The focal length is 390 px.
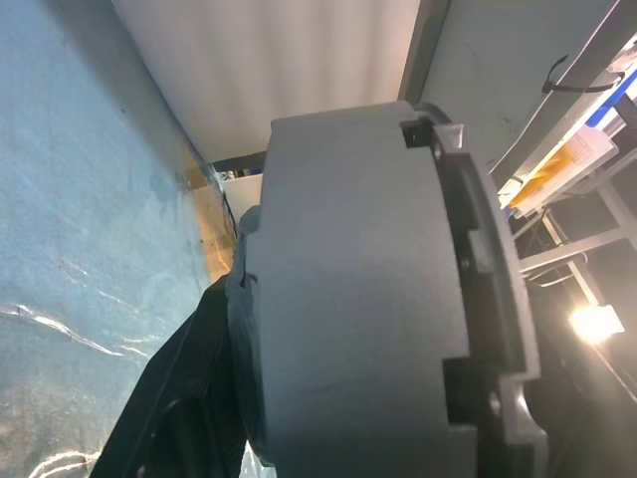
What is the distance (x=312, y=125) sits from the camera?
0.078 metres

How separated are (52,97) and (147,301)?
0.564 ft

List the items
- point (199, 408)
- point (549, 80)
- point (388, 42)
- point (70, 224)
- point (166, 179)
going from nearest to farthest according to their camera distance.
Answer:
point (199, 408)
point (70, 224)
point (549, 80)
point (166, 179)
point (388, 42)

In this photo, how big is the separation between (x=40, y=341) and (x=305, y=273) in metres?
0.185

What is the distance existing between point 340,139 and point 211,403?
0.052 meters

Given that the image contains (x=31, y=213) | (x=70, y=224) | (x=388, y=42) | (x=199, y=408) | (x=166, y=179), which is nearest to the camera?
(x=199, y=408)

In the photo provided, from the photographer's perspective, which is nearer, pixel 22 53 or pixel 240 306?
pixel 240 306

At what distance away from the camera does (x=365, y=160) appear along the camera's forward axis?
0.070m

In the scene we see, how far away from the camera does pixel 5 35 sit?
0.250 metres

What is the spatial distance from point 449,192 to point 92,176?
1.038ft

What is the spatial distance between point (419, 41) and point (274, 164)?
57.9cm

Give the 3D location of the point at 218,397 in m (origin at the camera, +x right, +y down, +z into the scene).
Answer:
(-0.018, 0.027, 0.067)

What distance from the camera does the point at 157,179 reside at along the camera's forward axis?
49.0 centimetres

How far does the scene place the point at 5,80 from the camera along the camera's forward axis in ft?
0.765

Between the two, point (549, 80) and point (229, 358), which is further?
point (549, 80)

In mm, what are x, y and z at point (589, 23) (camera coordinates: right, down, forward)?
(178, -146, 258)

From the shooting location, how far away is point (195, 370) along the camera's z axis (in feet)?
0.217

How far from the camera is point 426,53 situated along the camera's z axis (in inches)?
22.74

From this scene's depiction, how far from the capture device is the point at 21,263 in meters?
0.190

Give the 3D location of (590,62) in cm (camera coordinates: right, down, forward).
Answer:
(19.3, -13.0, 27.9)

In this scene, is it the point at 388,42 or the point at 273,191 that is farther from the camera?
the point at 388,42

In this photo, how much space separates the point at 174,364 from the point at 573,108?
1.211 ft

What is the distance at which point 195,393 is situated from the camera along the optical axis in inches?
2.48
